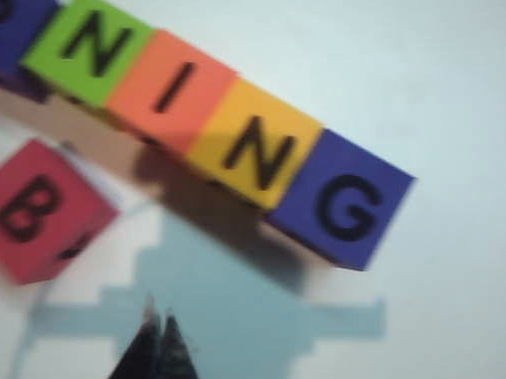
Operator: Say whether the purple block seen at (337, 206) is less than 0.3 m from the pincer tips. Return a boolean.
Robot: true
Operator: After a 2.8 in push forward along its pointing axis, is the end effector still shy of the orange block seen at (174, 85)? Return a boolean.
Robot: true
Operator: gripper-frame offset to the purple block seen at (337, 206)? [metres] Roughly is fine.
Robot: Move 0.07 m right, 0.06 m down and 0.11 m forward.
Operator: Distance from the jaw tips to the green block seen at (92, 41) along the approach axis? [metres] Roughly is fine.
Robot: Roughly 0.17 m ahead of the tips.
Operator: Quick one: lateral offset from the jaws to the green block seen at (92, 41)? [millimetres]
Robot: That's 53 mm left.
